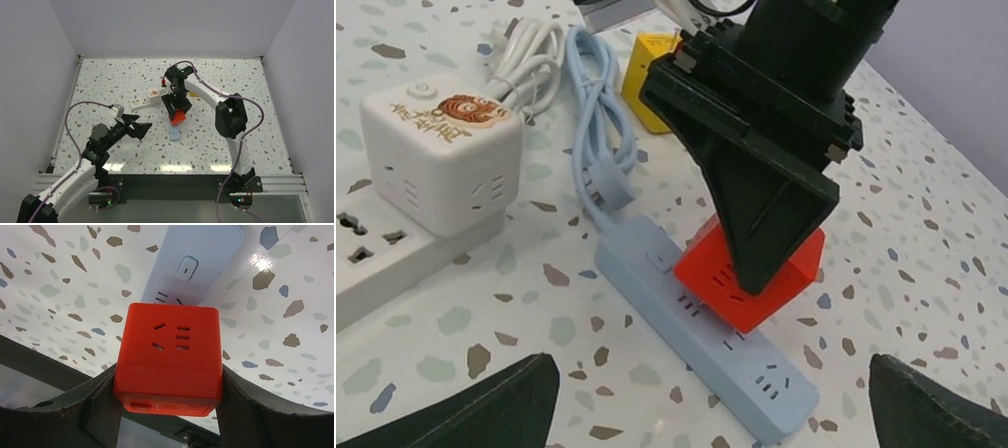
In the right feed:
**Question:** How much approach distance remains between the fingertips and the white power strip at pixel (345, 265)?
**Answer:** About 9.7 centimeters along the axis.

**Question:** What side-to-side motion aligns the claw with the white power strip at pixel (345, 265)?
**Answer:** Should be 18.4 centimeters to the left.

